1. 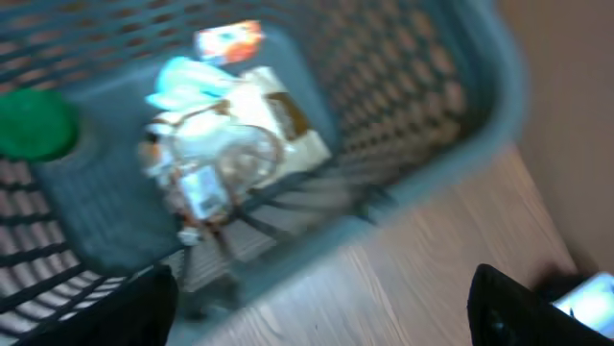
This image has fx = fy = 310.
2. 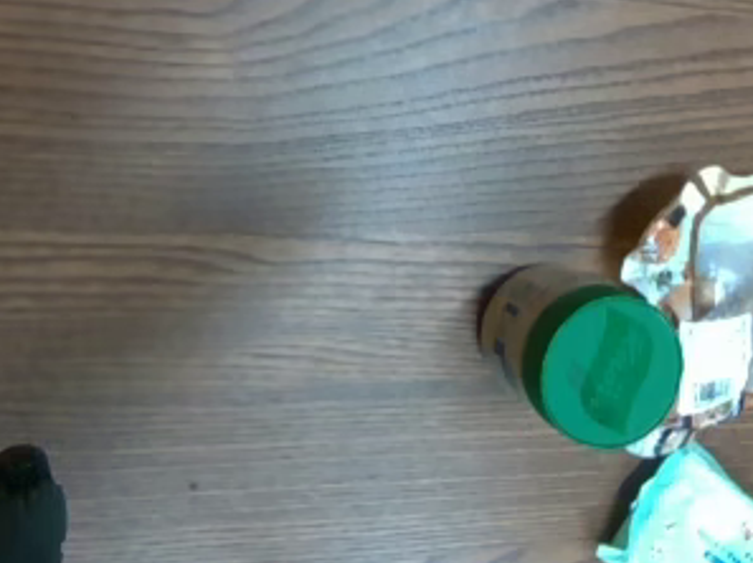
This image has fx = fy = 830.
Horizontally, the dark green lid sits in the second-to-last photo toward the left.
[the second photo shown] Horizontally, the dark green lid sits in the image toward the right.
